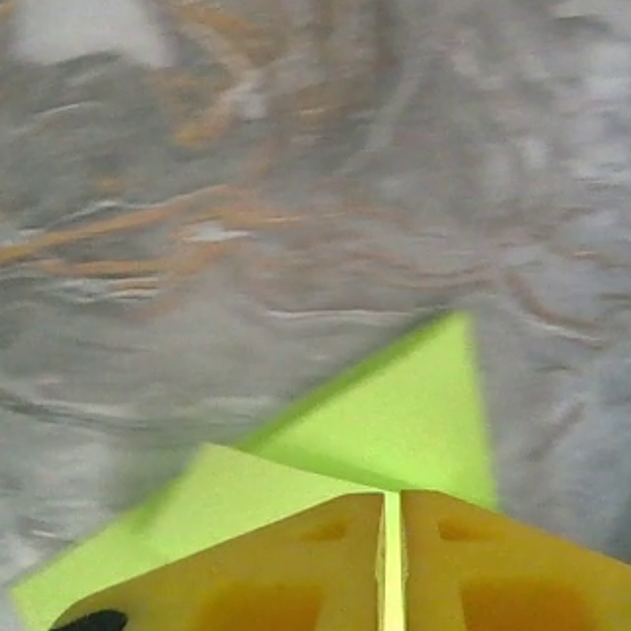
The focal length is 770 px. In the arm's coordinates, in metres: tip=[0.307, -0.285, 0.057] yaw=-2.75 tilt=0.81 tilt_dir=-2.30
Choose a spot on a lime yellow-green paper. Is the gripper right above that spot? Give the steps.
Lime yellow-green paper: at (398, 425)
Going straight down, the gripper lands at: (199, 435)
Error right in the picture: about 0.044 m
Error up in the picture: about -0.009 m
Picture right, in the arm's axes = (cos(yaw), sin(yaw)) = (cos(-2.75), sin(-2.75)) = (-0.924, -0.382)
Picture up, in the arm's axes = (-sin(yaw), cos(yaw)) = (0.382, -0.924)
Move = error right * picture right + error up * picture up = 0.044 * (-0.924, -0.382) + (-0.009) * (0.382, -0.924) = (-0.044, -0.008) m
New position = tip + move = (0.307, -0.285) + (-0.044, -0.008) = (0.263, -0.293) m
Length of the move = sqrt((-0.044)^2 + (-0.008)^2) = 0.045 m
Lined up (within 0.02 m)? 0.045 >= 0.02, so no
